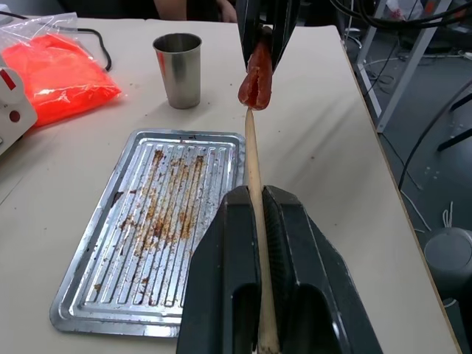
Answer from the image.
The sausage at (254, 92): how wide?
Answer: About 0.5 inches
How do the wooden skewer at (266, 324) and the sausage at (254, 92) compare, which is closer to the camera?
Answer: The wooden skewer
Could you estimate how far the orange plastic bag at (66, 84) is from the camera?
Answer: About 14.8 inches
